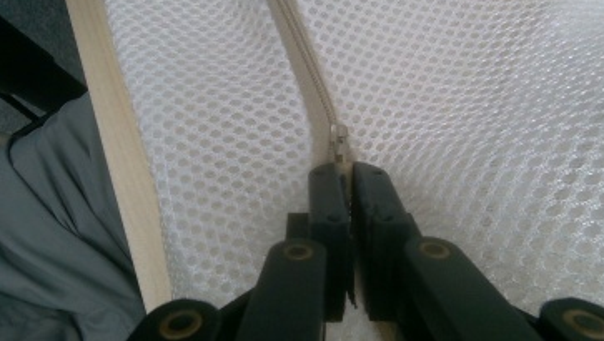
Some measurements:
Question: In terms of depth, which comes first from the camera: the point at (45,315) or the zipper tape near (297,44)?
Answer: That's the zipper tape near (297,44).

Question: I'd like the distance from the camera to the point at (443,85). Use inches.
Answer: Its depth is about 4.3 in.

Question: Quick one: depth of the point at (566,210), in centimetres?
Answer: 8.5 cm from the camera.

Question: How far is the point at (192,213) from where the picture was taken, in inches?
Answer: 3.9 in from the camera.

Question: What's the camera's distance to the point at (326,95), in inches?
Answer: 4.3 in, roughly.

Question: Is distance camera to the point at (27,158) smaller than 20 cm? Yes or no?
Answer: No.

